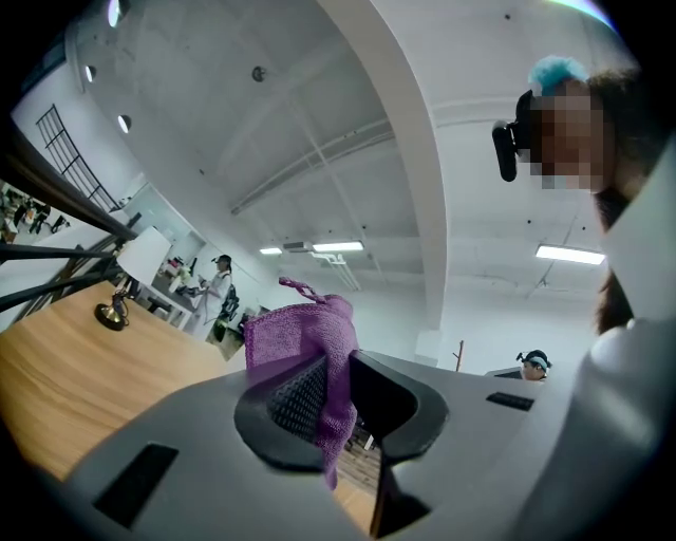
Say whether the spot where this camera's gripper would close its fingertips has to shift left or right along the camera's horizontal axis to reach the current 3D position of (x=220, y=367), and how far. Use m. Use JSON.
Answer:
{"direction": "left", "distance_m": 0.650}

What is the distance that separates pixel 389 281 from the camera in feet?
12.59

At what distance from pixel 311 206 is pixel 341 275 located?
1724 mm

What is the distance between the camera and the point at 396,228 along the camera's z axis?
9.242 feet

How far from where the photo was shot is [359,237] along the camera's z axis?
135.21 inches

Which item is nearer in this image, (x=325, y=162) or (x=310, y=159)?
(x=325, y=162)

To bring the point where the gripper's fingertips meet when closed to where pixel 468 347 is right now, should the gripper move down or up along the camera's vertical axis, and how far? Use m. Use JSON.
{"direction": "down", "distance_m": 1.276}

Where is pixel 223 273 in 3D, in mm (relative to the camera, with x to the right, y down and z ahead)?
(-1502, 16, 1880)

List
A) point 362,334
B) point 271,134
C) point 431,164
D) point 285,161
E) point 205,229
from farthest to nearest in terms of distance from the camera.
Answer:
point 205,229 > point 362,334 > point 285,161 > point 271,134 > point 431,164

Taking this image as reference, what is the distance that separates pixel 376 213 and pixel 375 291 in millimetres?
1908

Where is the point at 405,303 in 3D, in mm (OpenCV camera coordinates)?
(1539, 711, 3357)

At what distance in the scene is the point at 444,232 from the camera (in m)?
1.06

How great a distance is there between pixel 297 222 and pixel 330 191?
5.002 feet

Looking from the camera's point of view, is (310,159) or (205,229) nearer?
(310,159)

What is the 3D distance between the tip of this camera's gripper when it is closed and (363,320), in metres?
3.69

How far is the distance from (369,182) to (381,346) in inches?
122.13

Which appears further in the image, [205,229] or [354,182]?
[205,229]

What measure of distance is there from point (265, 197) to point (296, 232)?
133.4 cm

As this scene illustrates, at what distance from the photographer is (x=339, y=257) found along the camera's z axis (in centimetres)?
326.4

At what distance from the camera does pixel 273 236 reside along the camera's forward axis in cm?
521.9

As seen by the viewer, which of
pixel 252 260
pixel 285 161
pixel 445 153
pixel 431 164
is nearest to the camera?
pixel 431 164

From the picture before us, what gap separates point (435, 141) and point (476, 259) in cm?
264.7

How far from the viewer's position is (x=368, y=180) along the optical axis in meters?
2.30

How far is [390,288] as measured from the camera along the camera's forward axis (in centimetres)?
372.4

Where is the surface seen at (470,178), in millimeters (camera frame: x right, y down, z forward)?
(1738, -1216, 1521)

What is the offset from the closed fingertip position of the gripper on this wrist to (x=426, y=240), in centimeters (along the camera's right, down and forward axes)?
(73.3, -31.3, 108.8)

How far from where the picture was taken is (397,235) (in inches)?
111.35
